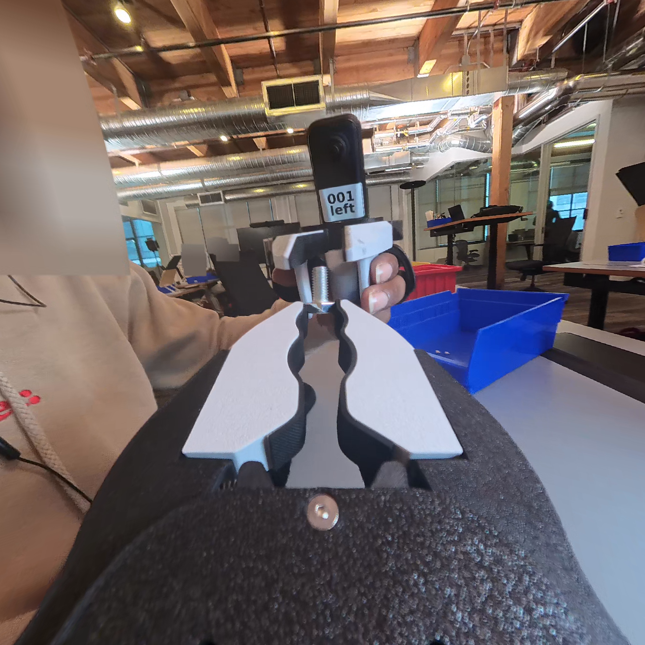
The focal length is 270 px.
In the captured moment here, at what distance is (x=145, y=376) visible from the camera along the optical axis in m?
0.286

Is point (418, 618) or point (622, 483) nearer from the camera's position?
point (418, 618)

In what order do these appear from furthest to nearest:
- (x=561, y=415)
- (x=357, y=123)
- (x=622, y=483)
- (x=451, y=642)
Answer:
(x=561, y=415) → (x=622, y=483) → (x=357, y=123) → (x=451, y=642)

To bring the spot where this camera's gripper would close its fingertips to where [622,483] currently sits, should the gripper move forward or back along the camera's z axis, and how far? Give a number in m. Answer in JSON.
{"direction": "forward", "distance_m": 0.088}

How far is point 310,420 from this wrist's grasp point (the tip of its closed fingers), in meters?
0.264

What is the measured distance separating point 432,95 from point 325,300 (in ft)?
14.306

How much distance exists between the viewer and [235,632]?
3.7 cm

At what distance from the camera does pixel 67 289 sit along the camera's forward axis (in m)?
0.248

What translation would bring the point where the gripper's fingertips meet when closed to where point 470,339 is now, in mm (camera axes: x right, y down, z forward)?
(326, 45, 452)

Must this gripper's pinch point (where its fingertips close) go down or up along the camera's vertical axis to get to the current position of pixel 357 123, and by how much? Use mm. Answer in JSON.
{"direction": "up", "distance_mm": 148}

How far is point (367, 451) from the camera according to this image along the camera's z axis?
2.75 inches

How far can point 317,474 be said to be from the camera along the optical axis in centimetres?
27.7

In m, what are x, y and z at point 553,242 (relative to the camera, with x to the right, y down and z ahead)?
(2.986, -1.037, 3.504)

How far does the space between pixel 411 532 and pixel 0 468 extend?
9.73 inches

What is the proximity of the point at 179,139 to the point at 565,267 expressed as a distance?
4.335 meters

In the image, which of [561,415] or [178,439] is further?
[561,415]

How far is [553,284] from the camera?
430.6 cm

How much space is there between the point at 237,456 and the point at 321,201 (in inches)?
9.30

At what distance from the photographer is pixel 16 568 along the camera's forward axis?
0.157m

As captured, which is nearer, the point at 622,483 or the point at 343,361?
the point at 343,361

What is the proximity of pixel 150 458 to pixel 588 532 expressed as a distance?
296 millimetres

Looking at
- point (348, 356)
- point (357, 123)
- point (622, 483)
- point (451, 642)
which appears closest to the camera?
point (451, 642)

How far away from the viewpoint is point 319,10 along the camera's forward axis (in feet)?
8.511

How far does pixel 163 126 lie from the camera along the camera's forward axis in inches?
128.52

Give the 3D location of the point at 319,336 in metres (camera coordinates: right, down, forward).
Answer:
(-0.003, 0.014, 0.281)

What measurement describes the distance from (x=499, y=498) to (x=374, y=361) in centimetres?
4.6

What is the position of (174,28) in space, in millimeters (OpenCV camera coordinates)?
(-1521, -3017, 2776)
